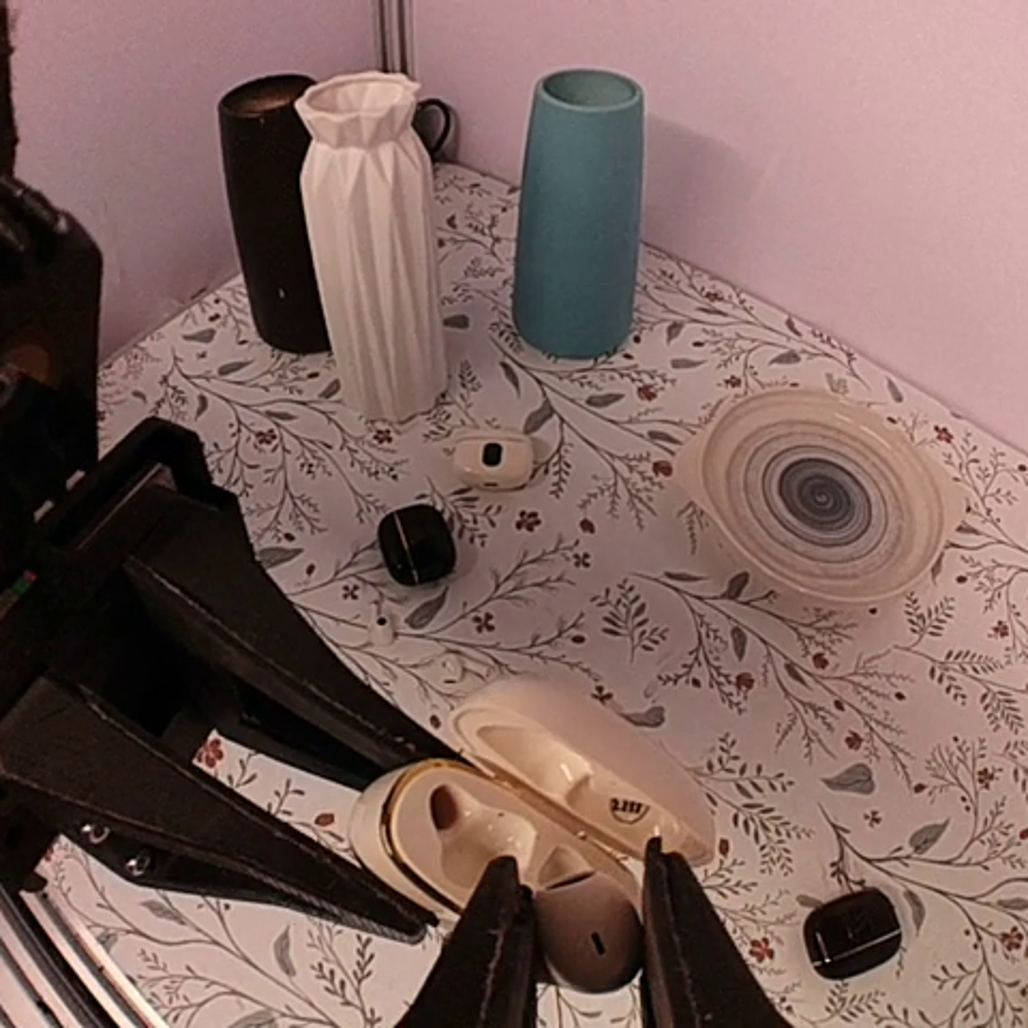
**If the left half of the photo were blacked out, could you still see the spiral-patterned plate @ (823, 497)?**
yes

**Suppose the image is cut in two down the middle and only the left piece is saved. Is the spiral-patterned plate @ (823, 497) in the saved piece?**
no

